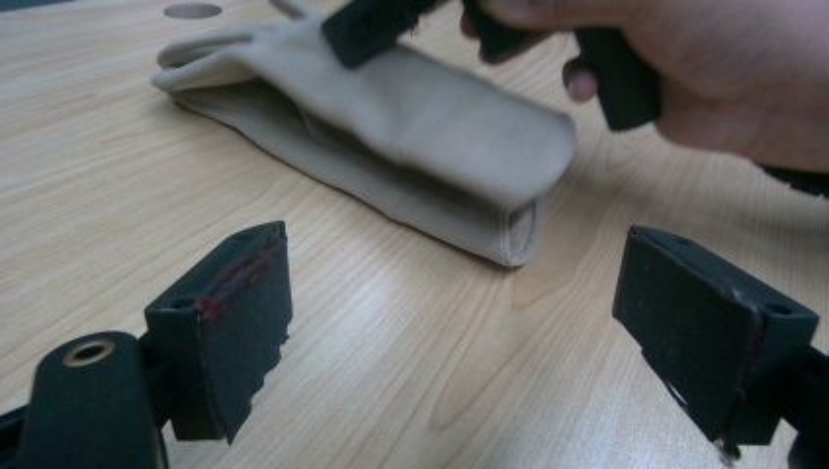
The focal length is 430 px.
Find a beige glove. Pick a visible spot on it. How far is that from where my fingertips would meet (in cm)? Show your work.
Where the fingertips would meet: at (450, 263), depth ~ 11.4 cm
Beige glove: at (397, 129), depth ~ 18.8 cm
Ahead = object depth - fingertip depth = 18.8 - 11.4 = 7.4 cm
Right of the fingertips ~ -1.7 cm
Down from the fingertips ~ -5.4 cm
Total distance = sqrt(ahead**2 + right**2 + down**2) = sqrt(7.4**2 + (-1.7)**2 + (-5.4)**2) = 9.3 cm
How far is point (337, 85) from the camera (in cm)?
20.1
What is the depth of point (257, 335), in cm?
7.9
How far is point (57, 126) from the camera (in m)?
0.23
